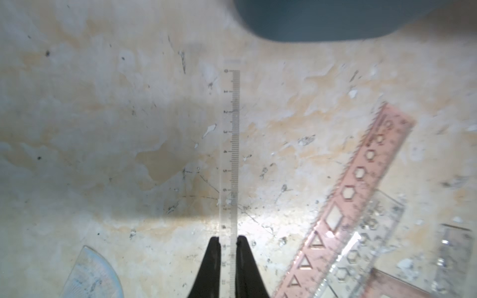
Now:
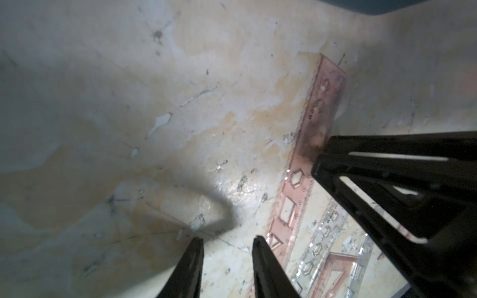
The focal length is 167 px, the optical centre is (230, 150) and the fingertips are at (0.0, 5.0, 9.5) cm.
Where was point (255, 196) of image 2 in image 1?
[275, 185]
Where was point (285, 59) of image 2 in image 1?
[294, 84]
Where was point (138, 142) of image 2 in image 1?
[198, 140]
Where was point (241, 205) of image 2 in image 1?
[263, 190]
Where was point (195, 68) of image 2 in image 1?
[230, 98]
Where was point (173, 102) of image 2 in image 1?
[217, 118]
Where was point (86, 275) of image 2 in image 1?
[168, 212]
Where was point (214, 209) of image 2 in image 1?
[242, 189]
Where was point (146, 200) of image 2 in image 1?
[200, 174]
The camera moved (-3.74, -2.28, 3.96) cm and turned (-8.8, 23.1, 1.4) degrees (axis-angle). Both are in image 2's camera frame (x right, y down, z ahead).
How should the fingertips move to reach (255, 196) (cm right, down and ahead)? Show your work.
Same point in image 1: (275, 185)
Lens distortion: small
With the camera's turn undone = (275, 185) rotated by (8.8, -23.1, -1.4) degrees = (207, 158)
Disparity in x = 207 - 255 = -48 px
Pixels from centre = 207 - 230 = -23 px
Depth = (focal length × move right - pixels from centre × move ahead) / disparity = (167 × (-3.74) - (-23) × 3.96) / (-48) = (-624.58 - (-91.08)) / (-48) = -533.5 / (-48) = 11.1 cm
Right of the camera ≈ 1.7 cm
Down from the camera ≈ 2.9 cm
Offset = (right, down, depth) - fingertips = (1.7, 2.9, 11.1) - (0.0, 5.0, 9.5) = (1.7, -2.1, 1.6) cm
Between the fingers? no
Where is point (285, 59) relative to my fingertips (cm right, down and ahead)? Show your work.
Same point in image 1: (294, 84)
Lens distortion: small
With the camera's turn undone = (294, 84) rotated by (8.8, -23.1, -1.4) degrees = (224, 57)
Disparity in x = 224 - 285 = -61 px
Pixels from centre = 224 - 230 = -6 px
Depth = (focal length × move right - pixels from centre × move ahead) / disparity = (167 × (-3.74) - (-6) × 3.96) / (-61) = (-624.58 - (-23.76)) / (-61) = -600.82 / (-61) = 9.8 cm
Right of the camera ≈ 3.3 cm
Down from the camera ≈ -5.1 cm
Offset = (right, down, depth) - fingertips = (3.3, -5.1, 9.8) - (0.0, 5.0, 9.5) = (3.3, -10.1, 0.3) cm
Between the fingers? no
